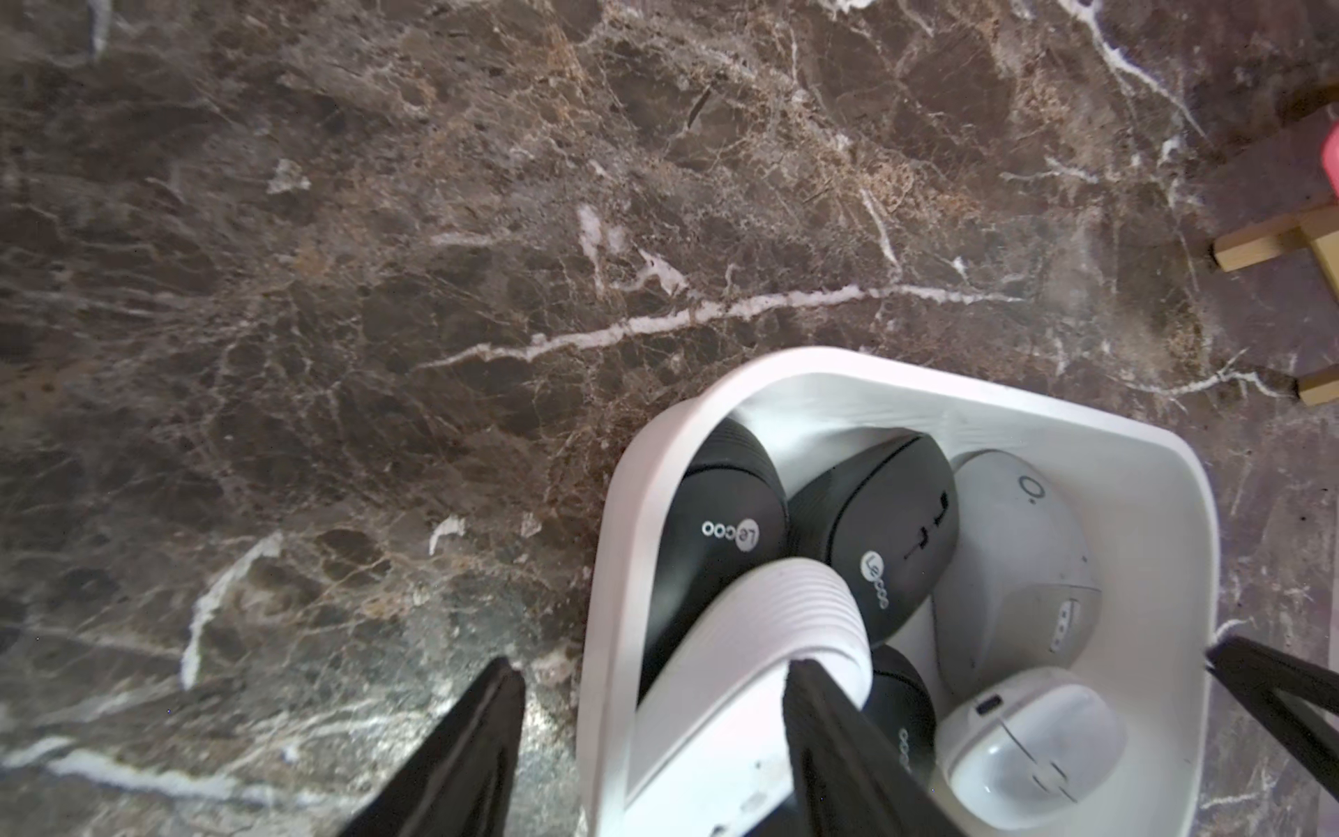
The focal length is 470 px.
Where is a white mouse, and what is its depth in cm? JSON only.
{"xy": [1029, 745], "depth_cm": 15.8}
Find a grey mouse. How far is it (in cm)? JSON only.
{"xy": [1015, 600], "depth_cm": 18.7}
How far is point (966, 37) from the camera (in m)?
0.217
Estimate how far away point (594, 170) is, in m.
0.156
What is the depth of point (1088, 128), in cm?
25.1
